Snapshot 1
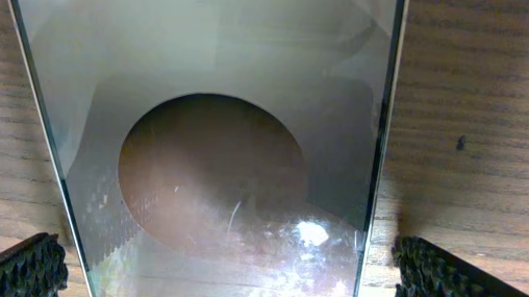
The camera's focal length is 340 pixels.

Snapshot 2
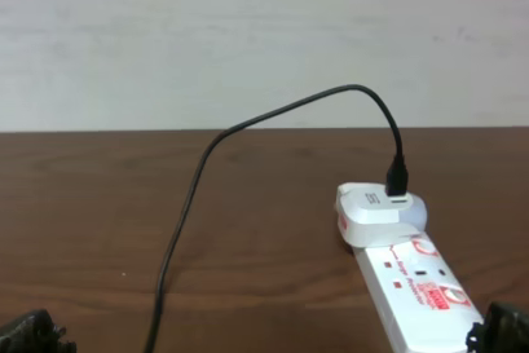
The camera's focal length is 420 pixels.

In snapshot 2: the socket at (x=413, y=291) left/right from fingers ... right: 11.0cm
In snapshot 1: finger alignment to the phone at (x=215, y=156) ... left: 0.5cm / up: 3.1cm
